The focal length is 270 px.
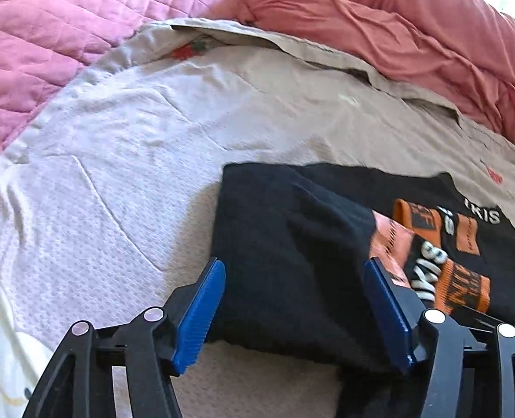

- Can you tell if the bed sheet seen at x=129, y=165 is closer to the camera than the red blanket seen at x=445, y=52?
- Yes.
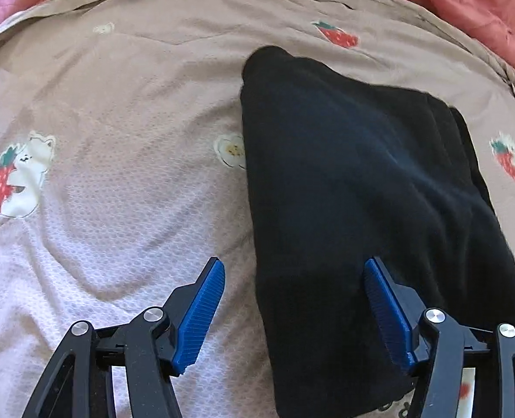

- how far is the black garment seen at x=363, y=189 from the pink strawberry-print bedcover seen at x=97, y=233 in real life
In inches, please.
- 6.7 inches.
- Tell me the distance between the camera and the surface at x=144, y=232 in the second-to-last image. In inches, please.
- 6.9 inches.
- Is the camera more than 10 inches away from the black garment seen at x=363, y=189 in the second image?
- No.
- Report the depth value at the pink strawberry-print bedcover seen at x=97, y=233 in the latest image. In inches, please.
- 6.3 inches.
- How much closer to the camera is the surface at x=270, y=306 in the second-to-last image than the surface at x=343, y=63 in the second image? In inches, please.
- 5.1 inches.
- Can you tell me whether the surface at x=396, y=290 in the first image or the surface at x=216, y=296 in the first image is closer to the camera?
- The surface at x=396, y=290 in the first image.
